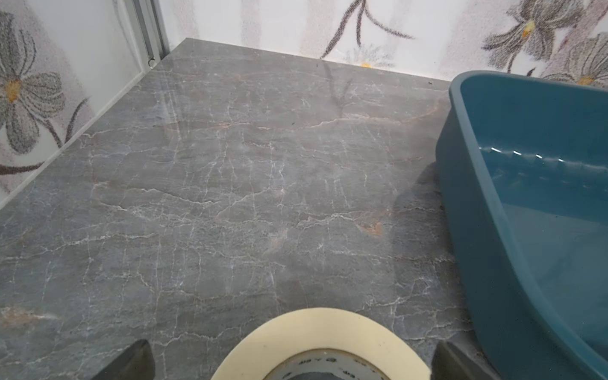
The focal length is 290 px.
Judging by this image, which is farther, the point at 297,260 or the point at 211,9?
the point at 211,9

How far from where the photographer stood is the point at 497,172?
281 mm

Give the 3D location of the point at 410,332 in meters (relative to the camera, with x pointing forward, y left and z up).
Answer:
(0.180, -0.066, -0.083)

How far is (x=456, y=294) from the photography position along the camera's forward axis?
0.658 ft

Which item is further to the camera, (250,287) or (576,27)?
(576,27)

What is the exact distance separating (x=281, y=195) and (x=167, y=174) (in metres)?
0.103

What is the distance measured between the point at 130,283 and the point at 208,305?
0.055 meters

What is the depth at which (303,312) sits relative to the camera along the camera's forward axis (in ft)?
0.474

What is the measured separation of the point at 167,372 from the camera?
0.151 meters

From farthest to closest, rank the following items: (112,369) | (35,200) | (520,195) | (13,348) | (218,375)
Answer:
(520,195), (35,200), (13,348), (218,375), (112,369)

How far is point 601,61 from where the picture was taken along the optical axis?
15.26 inches

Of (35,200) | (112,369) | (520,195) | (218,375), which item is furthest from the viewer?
(520,195)

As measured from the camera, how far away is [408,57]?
0.415 m

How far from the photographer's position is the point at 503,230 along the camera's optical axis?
154 mm

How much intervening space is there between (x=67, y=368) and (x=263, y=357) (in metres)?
0.112

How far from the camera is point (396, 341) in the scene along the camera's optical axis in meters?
0.142

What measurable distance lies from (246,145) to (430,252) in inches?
7.28

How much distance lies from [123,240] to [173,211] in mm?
39

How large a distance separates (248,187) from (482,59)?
1.208 feet

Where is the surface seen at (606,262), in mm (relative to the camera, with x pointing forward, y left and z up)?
(226, -227, -52)

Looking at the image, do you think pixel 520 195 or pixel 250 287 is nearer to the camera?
pixel 250 287

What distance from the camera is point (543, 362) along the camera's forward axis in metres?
0.137

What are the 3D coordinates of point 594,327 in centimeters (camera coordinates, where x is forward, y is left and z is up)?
(19.1, -18.5, -8.3)
